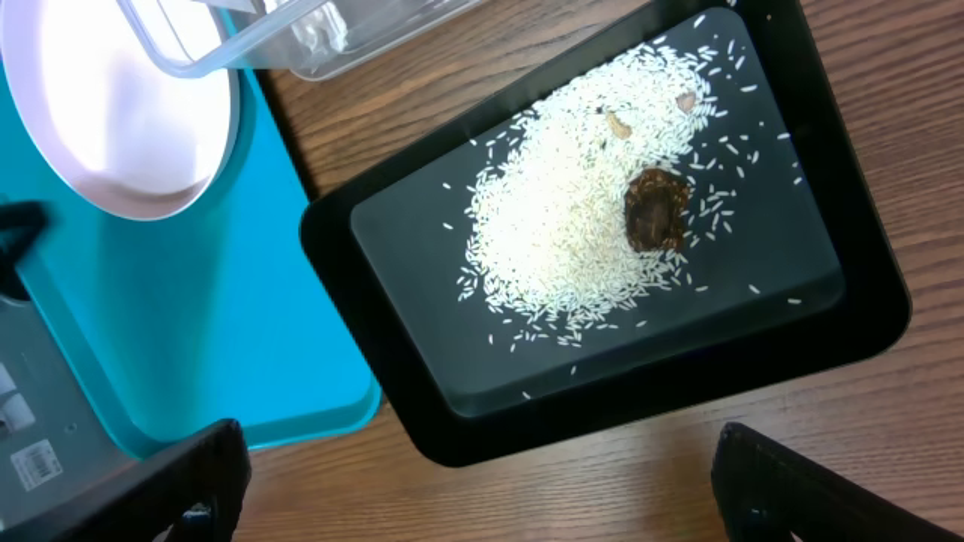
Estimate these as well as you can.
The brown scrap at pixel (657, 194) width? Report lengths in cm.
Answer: 3.0 cm
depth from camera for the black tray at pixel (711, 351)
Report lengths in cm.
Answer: 27.6 cm
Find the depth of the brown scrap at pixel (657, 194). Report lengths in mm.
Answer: 257 mm
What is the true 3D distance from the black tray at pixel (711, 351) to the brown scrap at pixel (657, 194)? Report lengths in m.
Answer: 0.096 m
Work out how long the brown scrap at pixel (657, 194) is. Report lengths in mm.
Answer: 43 mm
